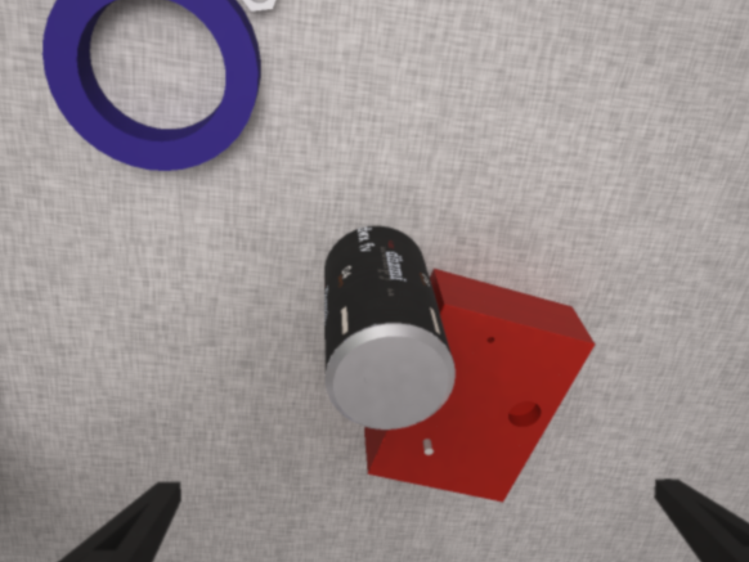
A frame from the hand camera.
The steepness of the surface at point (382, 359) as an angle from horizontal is 0°.
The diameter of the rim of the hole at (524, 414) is 2.2cm.
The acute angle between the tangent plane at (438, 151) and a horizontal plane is 0°.
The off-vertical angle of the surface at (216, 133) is 90°.
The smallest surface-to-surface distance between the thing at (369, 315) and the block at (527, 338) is 0.4cm.
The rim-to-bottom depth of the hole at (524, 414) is 1.2cm.
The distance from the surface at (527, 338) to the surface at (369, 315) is 13.3cm.
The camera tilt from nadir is 30°.
